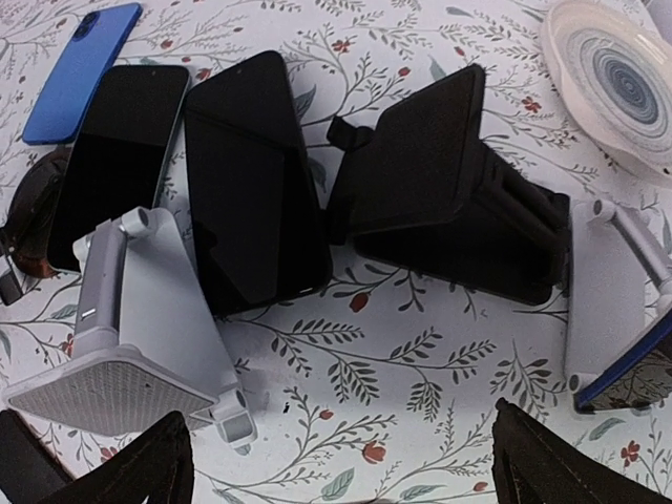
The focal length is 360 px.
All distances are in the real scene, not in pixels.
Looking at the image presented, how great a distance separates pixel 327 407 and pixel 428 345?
2.39 inches

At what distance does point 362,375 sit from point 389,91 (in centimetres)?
16.8

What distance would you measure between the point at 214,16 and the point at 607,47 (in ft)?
1.099

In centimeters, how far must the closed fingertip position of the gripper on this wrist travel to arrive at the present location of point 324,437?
8.3

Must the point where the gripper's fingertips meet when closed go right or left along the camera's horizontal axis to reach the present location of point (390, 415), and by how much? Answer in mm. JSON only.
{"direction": "right", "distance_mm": 25}

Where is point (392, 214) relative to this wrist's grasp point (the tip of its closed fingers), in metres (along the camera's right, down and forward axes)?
(0.019, -0.065, 0.038)

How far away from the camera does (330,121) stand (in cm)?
20.5

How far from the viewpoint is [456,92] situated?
4.77 inches

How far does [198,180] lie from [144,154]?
43 mm

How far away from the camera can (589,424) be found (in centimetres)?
16.2

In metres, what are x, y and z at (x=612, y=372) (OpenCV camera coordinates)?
(0.127, 0.056, 0.124)

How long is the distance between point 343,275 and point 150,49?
0.229 metres

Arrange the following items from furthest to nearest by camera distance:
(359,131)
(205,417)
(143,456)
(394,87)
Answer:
1. (394,87)
2. (359,131)
3. (205,417)
4. (143,456)

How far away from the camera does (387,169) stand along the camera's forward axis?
0.477 feet

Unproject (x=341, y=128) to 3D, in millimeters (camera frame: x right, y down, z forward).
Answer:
(2, -66, 188)

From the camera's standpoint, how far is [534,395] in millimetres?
168

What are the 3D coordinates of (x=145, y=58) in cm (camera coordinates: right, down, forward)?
(-14.8, -14.8, 22.1)

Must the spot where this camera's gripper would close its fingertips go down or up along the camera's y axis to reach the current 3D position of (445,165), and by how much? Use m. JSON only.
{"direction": "up", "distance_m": 0.081}

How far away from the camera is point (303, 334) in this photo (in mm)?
177

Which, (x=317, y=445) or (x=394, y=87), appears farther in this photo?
(x=394, y=87)

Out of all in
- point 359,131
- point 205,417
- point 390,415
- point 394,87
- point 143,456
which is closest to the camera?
point 143,456

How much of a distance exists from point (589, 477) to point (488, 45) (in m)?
0.271

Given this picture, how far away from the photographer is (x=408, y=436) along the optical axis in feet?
0.540

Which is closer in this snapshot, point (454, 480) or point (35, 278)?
point (454, 480)

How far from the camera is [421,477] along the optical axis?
15.9 centimetres

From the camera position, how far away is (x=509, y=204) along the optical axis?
13.7 cm

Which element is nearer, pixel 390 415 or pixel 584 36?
pixel 390 415
